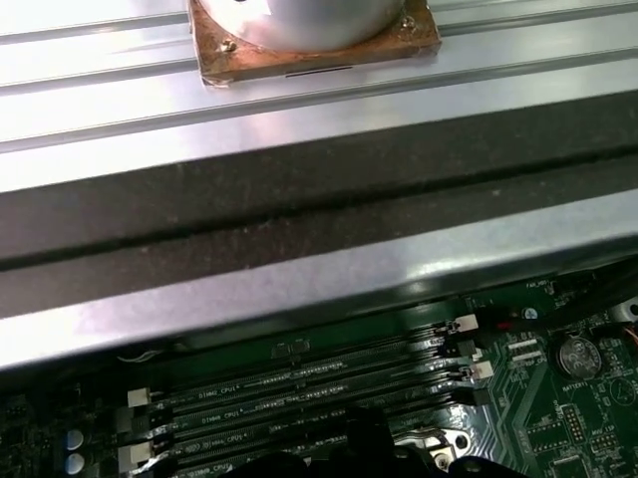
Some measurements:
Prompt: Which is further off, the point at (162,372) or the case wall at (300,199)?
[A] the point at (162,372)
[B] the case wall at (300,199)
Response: A

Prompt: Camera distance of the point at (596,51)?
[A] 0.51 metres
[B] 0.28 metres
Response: B

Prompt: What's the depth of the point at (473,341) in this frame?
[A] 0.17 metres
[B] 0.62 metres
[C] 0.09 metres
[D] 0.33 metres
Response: A

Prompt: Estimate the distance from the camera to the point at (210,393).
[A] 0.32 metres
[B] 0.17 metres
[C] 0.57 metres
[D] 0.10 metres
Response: B

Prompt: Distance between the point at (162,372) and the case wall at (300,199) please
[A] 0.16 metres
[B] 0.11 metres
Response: A

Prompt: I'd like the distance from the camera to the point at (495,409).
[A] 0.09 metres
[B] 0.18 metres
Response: B

